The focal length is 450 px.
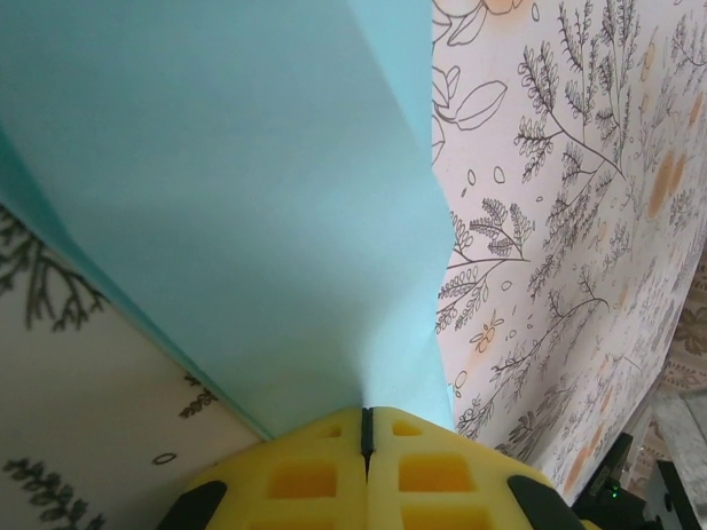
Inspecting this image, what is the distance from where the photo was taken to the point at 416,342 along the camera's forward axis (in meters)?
0.102

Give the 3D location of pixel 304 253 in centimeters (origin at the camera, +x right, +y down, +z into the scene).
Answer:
(-0.8, -0.2, 6.9)

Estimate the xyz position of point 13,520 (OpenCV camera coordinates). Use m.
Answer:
(-0.039, 0.029, 0.050)

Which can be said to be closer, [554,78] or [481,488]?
[481,488]

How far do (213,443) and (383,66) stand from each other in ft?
0.211

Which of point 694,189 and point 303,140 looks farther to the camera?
point 694,189

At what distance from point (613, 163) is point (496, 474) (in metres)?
0.154

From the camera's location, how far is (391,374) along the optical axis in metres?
0.098

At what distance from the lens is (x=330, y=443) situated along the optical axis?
0.074 metres

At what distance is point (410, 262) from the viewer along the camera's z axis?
9.1cm

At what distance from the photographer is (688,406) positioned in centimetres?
12.8

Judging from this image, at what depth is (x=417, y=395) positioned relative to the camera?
11.0 centimetres

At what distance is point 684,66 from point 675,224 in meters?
0.152

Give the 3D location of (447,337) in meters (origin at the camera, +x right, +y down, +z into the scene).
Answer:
(0.024, 0.018, 0.114)

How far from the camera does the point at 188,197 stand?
0.176ft

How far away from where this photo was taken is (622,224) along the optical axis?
212mm

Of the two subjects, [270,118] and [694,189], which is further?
[694,189]

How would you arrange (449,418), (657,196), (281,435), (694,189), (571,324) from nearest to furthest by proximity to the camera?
1. (281,435)
2. (449,418)
3. (571,324)
4. (657,196)
5. (694,189)

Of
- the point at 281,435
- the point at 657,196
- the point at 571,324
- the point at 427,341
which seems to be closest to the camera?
the point at 281,435

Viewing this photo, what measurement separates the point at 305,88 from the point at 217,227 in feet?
0.074

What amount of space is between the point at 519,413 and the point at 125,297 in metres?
0.166

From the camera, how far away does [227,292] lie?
2.43 inches

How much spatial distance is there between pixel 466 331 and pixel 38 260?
0.100 metres
